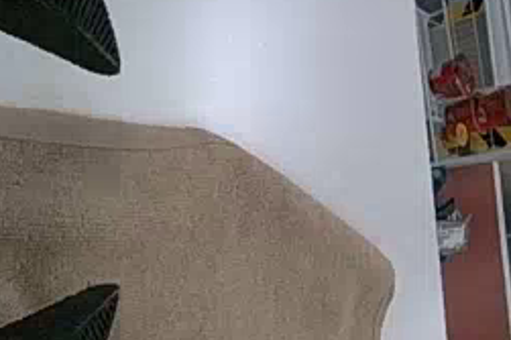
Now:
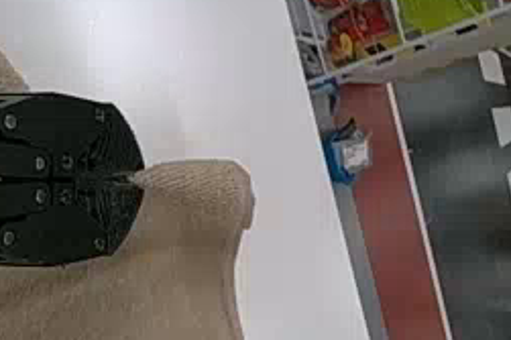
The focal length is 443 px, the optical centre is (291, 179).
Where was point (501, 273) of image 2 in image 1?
out of view
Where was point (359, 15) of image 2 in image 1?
[479, 107]
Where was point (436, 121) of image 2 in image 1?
out of view
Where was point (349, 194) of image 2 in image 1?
hidden
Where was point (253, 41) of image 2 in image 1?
[396, 202]
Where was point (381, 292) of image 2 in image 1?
out of view
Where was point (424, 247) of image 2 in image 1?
out of view
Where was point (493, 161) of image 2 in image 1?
out of view
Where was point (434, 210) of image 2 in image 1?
out of view
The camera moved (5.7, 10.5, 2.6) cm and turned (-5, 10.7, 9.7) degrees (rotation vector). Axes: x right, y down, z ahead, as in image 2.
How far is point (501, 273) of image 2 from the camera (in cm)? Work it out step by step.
In image 1: out of view, so can't triangulate
Depth by eye ≈ 457.6 cm
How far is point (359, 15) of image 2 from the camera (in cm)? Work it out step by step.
In image 1: (479, 107)
Lens distortion: small
Corrected for the turn = (479, 107) rotated by (5, -10.7, -9.7) degrees = (374, 49)
Shift in y = 49 - 15 = 34 px
Pixels from centre = 49 - 179 = -130 px
Depth = (focal length · move down - pixels from centre · move ahead) / shift = (443 · 10.5 - (-130) · 2.6) / 34 = (4651.5 - (-338)) / 34 = 4989.5 / 34 = 146.8 cm
